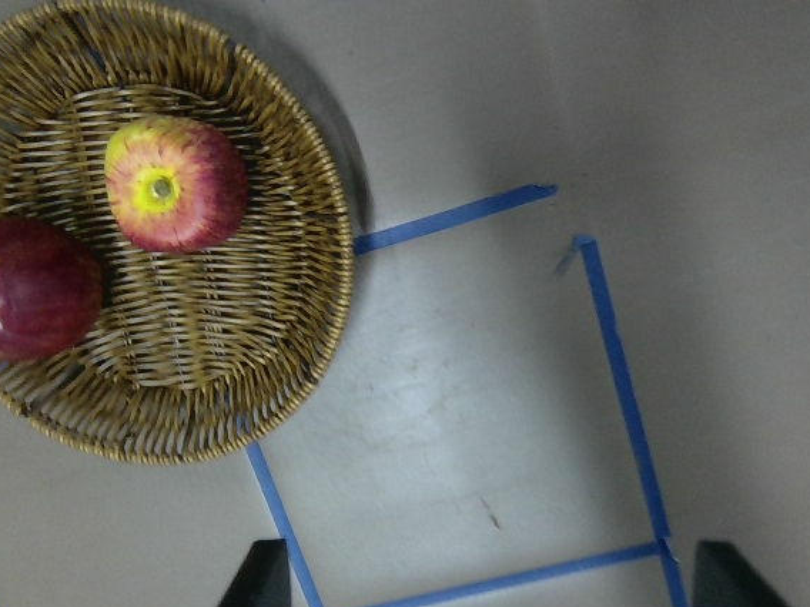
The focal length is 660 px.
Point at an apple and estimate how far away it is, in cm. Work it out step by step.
Position in the image: (177, 181)
Opposite edges: (107, 184), (247, 184)
Span in the image = 247 - 107 = 140 px
Real span: about 6.7 cm
Distance = focal length * real span / span in the image = 660 * 6.7 / 140 = 31.6 cm
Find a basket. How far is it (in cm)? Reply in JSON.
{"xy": [208, 345], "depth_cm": 40.7}
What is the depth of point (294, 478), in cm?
43.2
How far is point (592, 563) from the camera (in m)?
0.434
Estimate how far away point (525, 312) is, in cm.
39.5
